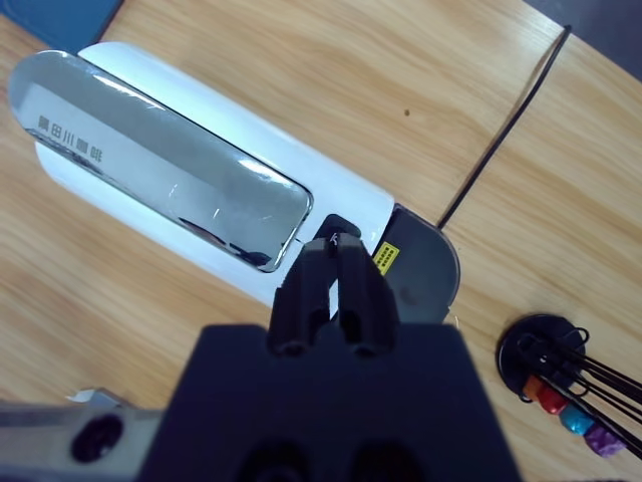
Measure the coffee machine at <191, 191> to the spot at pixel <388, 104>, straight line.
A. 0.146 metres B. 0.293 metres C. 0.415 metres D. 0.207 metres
B
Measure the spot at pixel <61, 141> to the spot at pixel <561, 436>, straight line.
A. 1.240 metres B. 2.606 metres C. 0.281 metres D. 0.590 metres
D
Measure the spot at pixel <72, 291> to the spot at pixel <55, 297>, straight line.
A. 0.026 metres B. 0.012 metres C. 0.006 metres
A
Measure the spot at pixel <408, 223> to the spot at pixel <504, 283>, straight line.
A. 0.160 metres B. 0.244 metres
B
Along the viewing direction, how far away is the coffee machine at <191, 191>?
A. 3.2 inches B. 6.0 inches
B
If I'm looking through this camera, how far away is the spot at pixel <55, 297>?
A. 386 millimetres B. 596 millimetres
A
